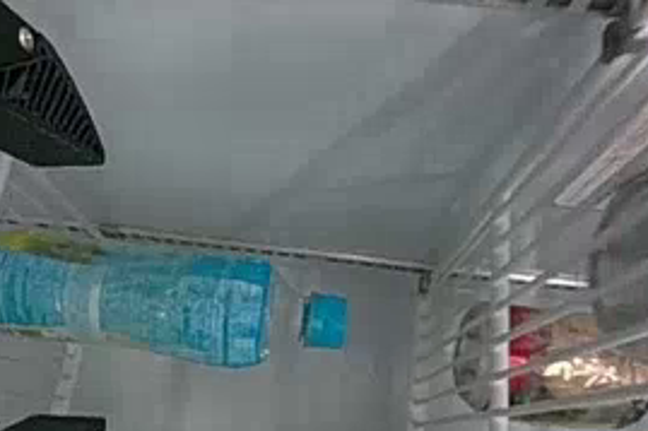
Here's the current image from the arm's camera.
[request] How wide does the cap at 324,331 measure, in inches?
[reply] Roughly 0.9 inches
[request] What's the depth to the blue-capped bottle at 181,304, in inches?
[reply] Roughly 10.8 inches
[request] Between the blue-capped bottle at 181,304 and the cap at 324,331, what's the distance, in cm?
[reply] Roughly 7.8 centimetres
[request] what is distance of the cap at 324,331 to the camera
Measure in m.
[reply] Roughly 0.288 metres
